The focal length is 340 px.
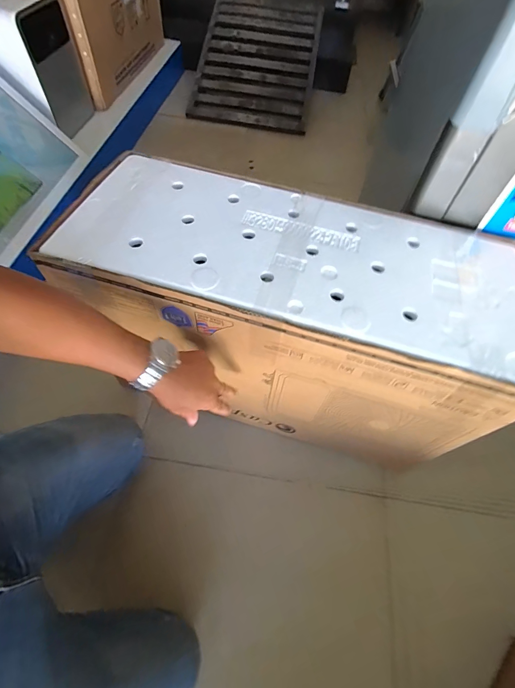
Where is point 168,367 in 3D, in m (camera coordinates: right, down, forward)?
(-0.116, 0.026, 0.454)

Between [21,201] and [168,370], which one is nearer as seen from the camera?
[168,370]

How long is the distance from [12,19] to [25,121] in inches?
10.90

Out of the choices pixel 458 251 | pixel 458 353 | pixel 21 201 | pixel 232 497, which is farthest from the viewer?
pixel 21 201

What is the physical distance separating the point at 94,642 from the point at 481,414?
64.5 centimetres

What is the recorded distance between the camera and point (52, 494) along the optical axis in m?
0.582

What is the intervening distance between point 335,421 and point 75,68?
1.562 m

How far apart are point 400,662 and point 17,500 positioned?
790mm

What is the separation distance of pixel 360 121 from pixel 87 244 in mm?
1885

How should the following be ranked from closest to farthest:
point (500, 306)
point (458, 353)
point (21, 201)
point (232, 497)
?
point (458, 353)
point (500, 306)
point (232, 497)
point (21, 201)

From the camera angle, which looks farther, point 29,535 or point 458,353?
point 29,535

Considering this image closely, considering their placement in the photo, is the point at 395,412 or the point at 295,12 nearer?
the point at 395,412

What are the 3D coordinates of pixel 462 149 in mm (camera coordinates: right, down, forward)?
(314, -299, 478)

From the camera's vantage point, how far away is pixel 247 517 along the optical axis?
0.858 m

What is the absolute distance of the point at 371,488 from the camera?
2.695 ft

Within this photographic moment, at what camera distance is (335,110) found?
176.5 cm

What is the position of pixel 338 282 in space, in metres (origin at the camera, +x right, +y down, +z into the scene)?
(0.125, -0.097, 0.499)

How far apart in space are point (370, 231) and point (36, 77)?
4.194ft

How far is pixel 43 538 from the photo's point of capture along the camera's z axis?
0.553 metres

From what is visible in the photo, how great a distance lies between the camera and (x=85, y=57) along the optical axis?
123.1 centimetres

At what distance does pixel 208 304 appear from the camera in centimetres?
47.9

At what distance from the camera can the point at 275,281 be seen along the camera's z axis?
0.490 meters

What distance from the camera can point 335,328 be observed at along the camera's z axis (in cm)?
45.2
